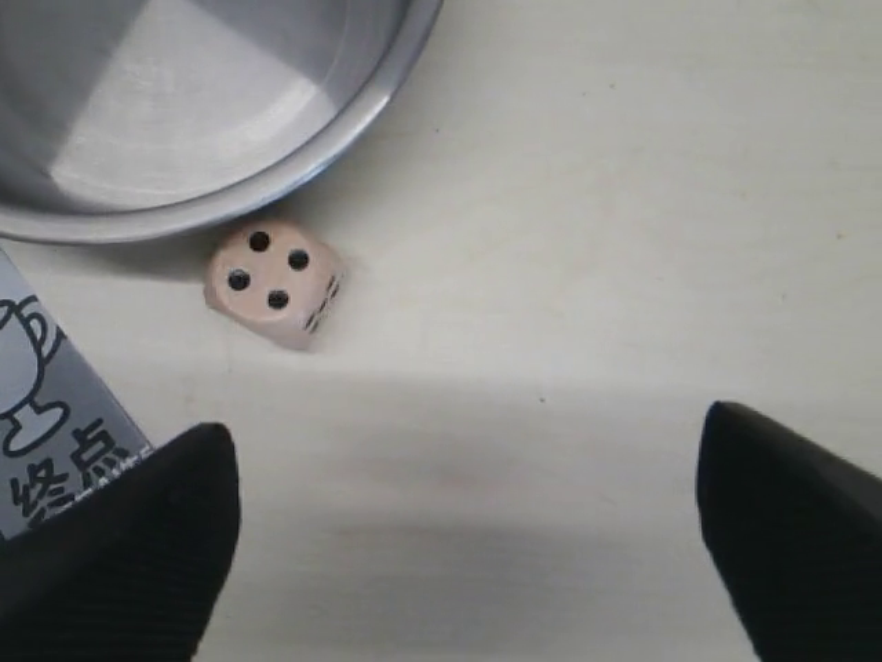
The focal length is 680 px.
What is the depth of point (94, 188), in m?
0.209
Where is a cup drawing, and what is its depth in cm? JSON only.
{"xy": [32, 338], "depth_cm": 20.5}
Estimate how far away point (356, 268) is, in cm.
21.2
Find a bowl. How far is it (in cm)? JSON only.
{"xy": [160, 117], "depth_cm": 21.3}
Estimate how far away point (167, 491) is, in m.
0.090
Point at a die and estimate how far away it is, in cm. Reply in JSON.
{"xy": [273, 276], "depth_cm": 18.5}
